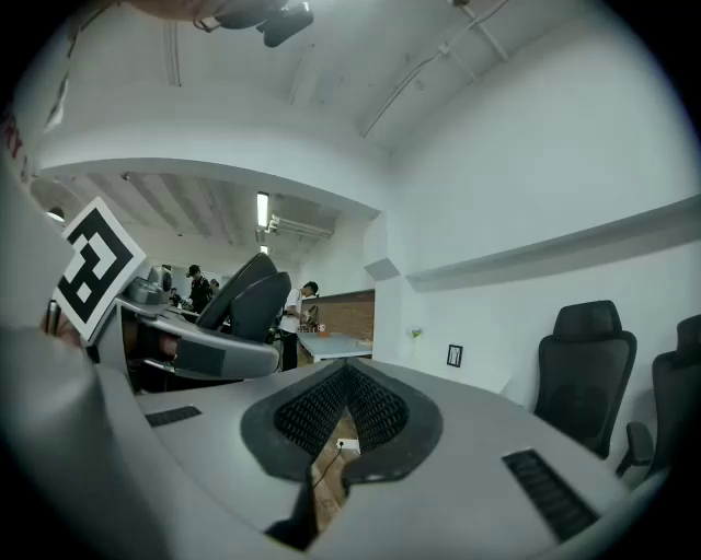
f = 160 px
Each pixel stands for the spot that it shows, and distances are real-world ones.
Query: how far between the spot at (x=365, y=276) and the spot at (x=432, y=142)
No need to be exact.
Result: 166 cm
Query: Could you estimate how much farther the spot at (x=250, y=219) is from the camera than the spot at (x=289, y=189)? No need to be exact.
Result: 256 cm
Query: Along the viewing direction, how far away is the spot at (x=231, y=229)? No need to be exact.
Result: 427 cm
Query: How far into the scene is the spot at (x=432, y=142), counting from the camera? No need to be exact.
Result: 124 cm
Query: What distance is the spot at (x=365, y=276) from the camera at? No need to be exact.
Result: 211 cm
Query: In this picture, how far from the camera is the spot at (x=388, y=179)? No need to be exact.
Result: 173 cm
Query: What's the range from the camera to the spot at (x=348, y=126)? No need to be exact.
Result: 161 cm
